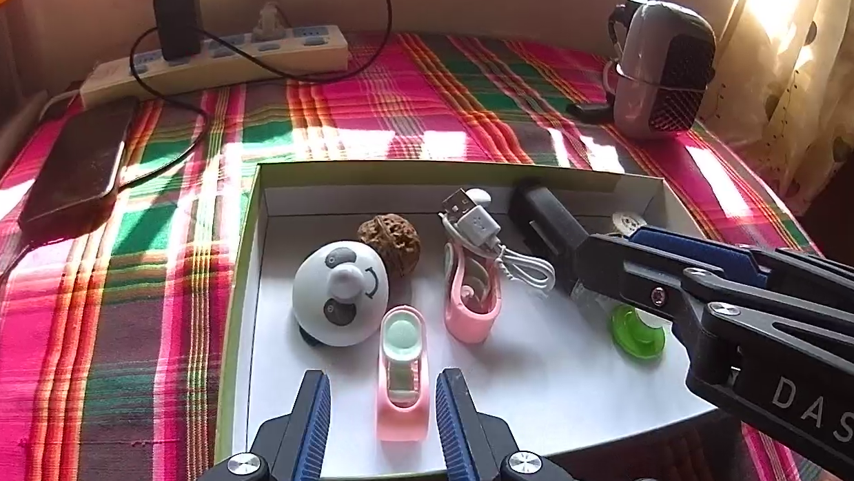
### To get to the dark phone, must the power strip move right or left in the picture?
A) right
B) left
B)

### In screen terms, is the pink clip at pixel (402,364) up or down from the dark phone?
A) up
B) down
B)

### Imagine someone sliding the pink clip over to the dark phone. Right or left, in the image?
A) left
B) right
A)

### To drag the dark phone across to the power strip, does it go up or down in the image?
A) up
B) down
A)

### Is the pink clip small enough across to fit between gripper fingers set to 3 centimeters?
A) Yes
B) No
A)

### Compared with the dark phone, is the pink clip farther from the camera or closer to it?
A) farther
B) closer
B)

### Destination is the pink clip. Moving the power strip there: closer to the camera or farther from the camera?
A) closer
B) farther
A)

